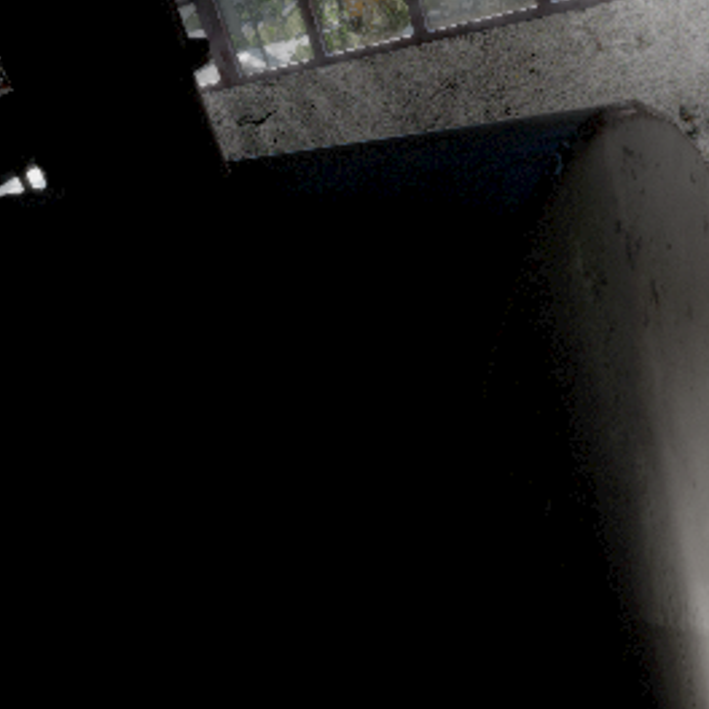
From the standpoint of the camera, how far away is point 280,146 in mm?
10998

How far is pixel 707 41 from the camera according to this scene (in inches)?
330

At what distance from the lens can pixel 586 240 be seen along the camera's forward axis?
95.4 inches

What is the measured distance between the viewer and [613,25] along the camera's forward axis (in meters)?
8.58

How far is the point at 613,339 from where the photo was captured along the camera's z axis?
2.61 m

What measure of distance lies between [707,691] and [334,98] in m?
8.15

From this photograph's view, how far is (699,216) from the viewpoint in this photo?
346cm

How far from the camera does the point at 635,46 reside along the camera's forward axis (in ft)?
28.3

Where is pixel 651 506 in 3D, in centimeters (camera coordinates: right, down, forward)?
(82, 42, 289)

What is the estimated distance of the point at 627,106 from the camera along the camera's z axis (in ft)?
9.14

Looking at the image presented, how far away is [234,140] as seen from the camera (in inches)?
443

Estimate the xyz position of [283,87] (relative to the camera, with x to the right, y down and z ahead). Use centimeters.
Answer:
(-93, -336, 1046)

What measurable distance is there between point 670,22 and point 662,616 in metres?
6.90

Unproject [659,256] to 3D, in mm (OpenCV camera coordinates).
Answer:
(916, -340, 3003)
